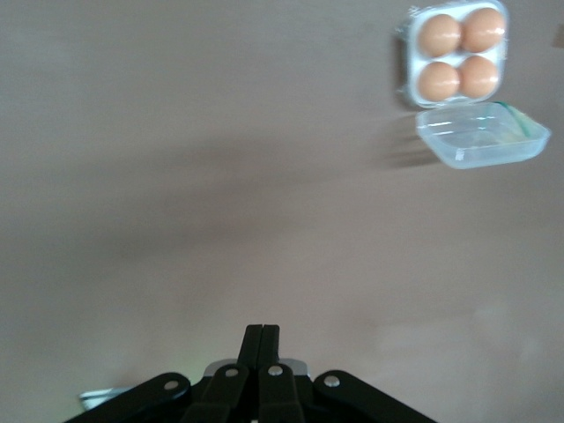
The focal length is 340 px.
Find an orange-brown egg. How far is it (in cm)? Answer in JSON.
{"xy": [439, 79], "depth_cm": 37.4}
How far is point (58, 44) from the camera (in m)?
0.377
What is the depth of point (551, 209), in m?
0.494
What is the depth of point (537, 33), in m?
0.396
